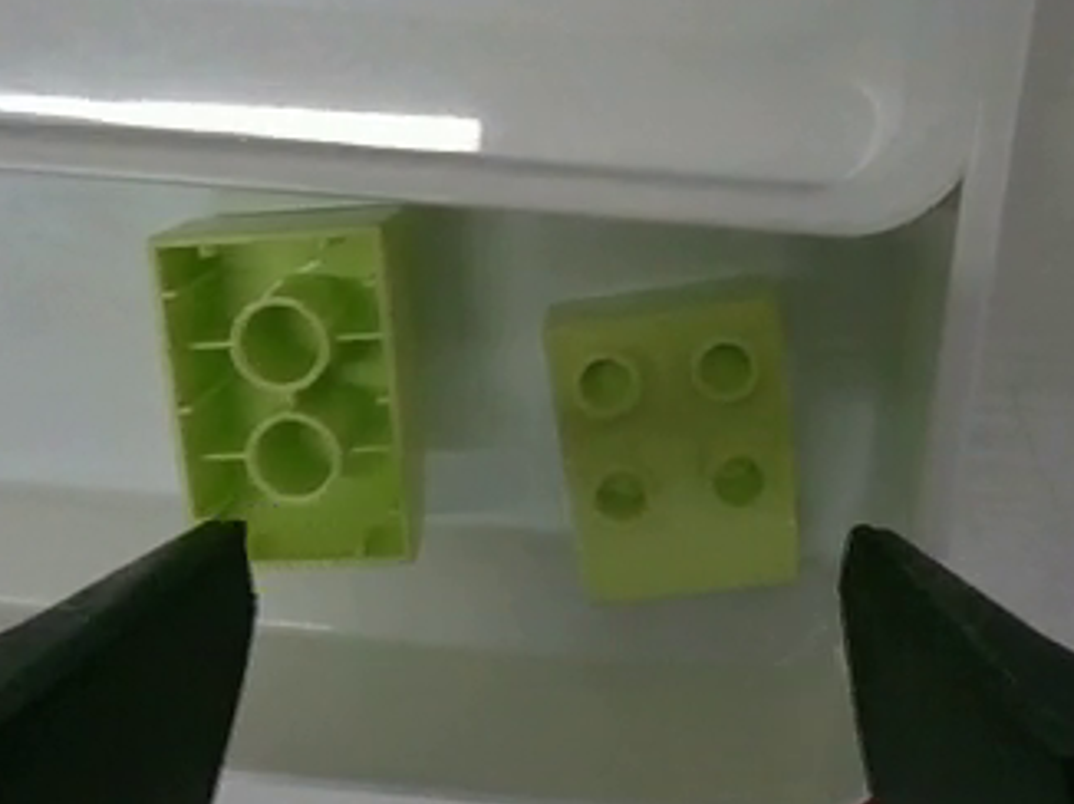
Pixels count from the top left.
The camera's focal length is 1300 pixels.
The real-world width of the lego @ (281, 311) is close to 3 cm.
Tip to tip, the lego @ (281, 311) measures about 5 cm.
The z-distance from the camera to the lego @ (281, 311) is 17 cm.
